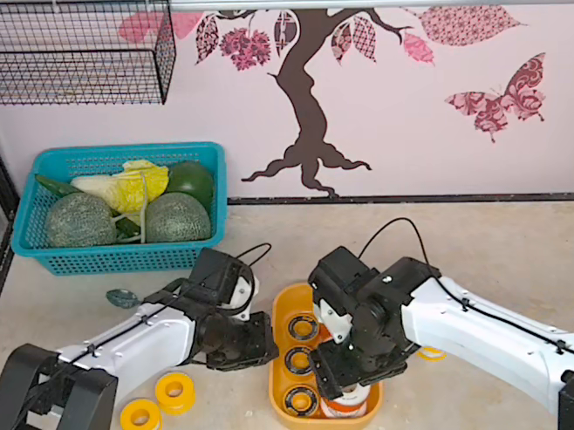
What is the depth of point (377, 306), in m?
0.655
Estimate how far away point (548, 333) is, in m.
0.553
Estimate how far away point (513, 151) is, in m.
1.201
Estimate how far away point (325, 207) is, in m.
1.231
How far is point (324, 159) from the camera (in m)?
1.220
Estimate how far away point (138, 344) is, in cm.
60.2
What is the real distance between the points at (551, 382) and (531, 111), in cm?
75.9
